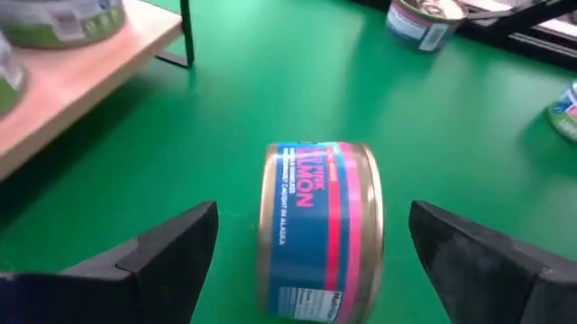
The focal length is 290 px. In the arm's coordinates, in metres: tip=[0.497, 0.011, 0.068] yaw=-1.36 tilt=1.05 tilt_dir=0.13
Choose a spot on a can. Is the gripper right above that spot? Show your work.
Can: pixel (322, 229)
Going straight down, the gripper lands at: (317, 215)
Gap right in the picture ~ 0.000 m
Gap up in the picture ~ -0.008 m
Picture right, in the arm's axes = (cos(yaw), sin(yaw)) = (cos(-1.36), sin(-1.36)) = (0.209, -0.978)
Picture up, in the arm's axes = (-sin(yaw), cos(yaw)) = (0.978, 0.209)
Move = gap right * picture right + gap up * picture up = 0.000 * (0.209, -0.978) + (-0.008) * (0.978, 0.209) = (-0.008, -0.002) m
Target = tip + move = (0.497, 0.011) + (-0.008, -0.002) = (0.489, 0.009) m
Distance to move = sqrt((-0.008)**2 + (-0.002)**2) = 0.008 m
Lined up (within 0.02 m)? 0.008 < 0.02, so yes
